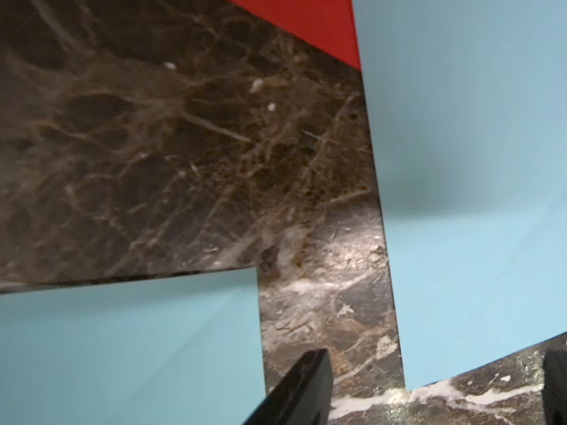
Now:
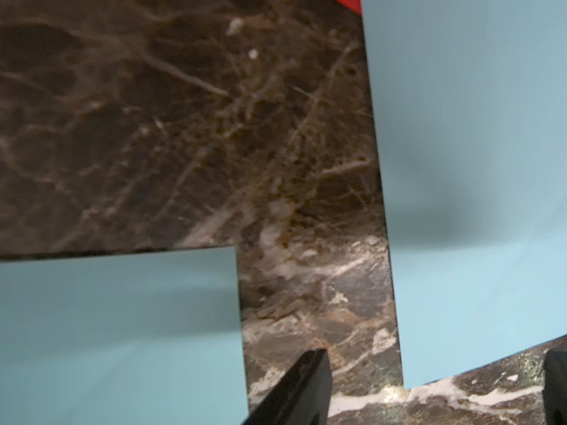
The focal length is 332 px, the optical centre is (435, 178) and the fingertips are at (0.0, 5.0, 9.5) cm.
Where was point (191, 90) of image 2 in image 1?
[220, 139]
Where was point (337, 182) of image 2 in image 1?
[343, 209]
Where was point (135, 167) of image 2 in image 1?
[174, 204]
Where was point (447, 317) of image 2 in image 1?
[443, 323]
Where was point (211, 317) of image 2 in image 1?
[235, 329]
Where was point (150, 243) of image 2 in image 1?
[185, 267]
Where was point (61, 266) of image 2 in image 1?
[110, 289]
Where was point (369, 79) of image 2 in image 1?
[369, 122]
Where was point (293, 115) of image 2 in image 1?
[304, 155]
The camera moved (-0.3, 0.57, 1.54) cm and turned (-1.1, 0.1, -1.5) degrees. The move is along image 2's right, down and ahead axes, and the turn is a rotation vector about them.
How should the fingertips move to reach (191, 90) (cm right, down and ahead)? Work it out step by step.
Same point in image 1: (220, 139)
Lens distortion: small
With the camera's turn undone = (220, 139) rotated by (1.1, -0.1, 1.5) degrees = (220, 127)
Shift in y = 127 - 90 = 37 px
Pixels from centre = 127 - 178 = -51 px
Depth = (focal length * move down - pixels from centre * move ahead) / shift = (332 * 0.57 - (-51) * 1.54) / 37 = (189.24 - (-78.54)) / 37 = 267.78 / 37 = 7.2 cm
Right of the camera = (x - centre x) * depth / focal length = (191 - 435) * 7.2 / 332 = -5.3 cm
Down from the camera = (y - centre y) * depth / focal length = (90 - 178) * 7.2 / 332 = -1.9 cm
From the fingertips = (right, down, depth) - fingertips = (-5.3, -1.9, 7.2) - (0.0, 5.0, 9.5) = (-5.3, -6.9, -2.3) cm
Would closing now pinch that exact spot? no
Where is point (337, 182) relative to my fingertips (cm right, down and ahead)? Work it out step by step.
Same point in image 1: (343, 209)
Lens distortion: small, but non-square pixels can throw off triangulation
Depth by eye ≈ 9.7 cm
Right of the camera = (x - centre x) * depth / focal length = (337 - 435) * 9.7 / 332 = -2.9 cm
Down from the camera = (y - centre y) * depth / focal length = (182 - 178) * 9.7 / 332 = 0.1 cm
From the fingertips = (right, down, depth) - fingertips = (-2.9, 0.1, 9.7) - (0.0, 5.0, 9.5) = (-2.9, -4.9, 0.2) cm
Would closing now pinch that exact spot? no
